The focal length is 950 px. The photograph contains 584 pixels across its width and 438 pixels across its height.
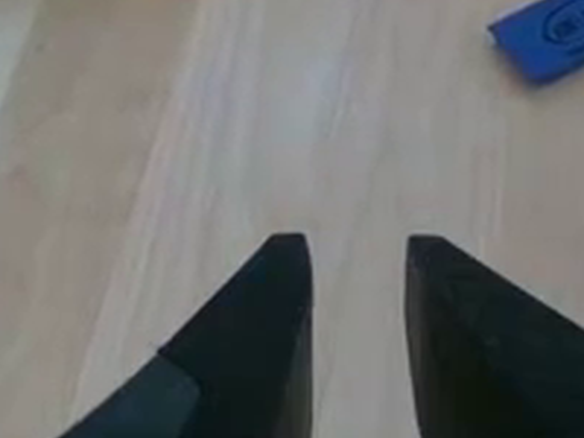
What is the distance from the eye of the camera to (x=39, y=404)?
0.226 metres

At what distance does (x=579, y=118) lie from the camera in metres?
0.242

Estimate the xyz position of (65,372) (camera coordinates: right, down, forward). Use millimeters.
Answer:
(-54, 36, 228)

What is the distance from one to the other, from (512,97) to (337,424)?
0.313ft

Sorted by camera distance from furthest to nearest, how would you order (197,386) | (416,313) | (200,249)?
(200,249) > (416,313) > (197,386)

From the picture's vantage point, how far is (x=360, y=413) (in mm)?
218

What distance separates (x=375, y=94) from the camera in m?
0.252

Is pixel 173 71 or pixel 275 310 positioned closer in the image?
pixel 275 310

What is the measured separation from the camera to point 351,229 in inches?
9.29

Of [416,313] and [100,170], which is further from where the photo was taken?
[100,170]

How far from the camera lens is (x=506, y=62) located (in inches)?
9.89

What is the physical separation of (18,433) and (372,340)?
0.277 ft

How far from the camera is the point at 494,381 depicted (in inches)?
2.98

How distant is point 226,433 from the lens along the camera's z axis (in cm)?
6.5

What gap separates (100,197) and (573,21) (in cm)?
13.3

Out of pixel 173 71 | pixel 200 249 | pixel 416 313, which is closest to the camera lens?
pixel 416 313

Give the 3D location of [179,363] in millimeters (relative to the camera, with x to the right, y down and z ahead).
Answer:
(-9, 11, 75)

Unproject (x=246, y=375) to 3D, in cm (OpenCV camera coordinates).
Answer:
(-0.3, 1.2, 7.3)

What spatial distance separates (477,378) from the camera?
0.080 m

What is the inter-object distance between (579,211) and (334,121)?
66 millimetres

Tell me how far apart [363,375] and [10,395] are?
8.3 cm

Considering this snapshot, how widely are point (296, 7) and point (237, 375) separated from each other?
0.206 m
